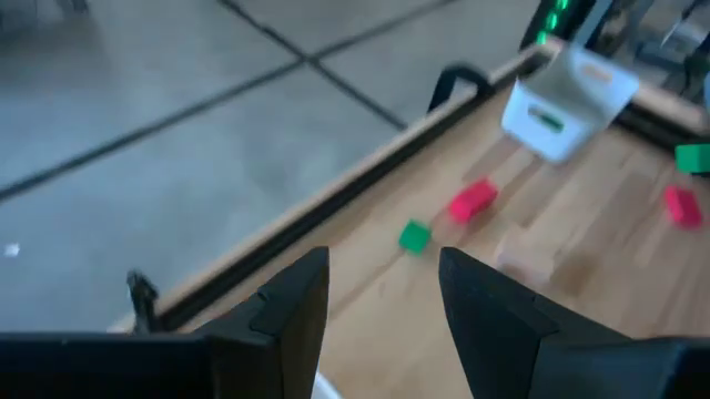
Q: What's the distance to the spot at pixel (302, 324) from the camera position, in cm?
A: 7.2 centimeters.
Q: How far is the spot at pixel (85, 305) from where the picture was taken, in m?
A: 1.194 meters.
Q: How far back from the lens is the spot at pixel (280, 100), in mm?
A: 1974 millimeters.
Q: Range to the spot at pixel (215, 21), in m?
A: 2.420 meters.
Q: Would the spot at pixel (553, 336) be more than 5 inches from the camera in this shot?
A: No.
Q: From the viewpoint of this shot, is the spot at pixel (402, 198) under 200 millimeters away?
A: No.
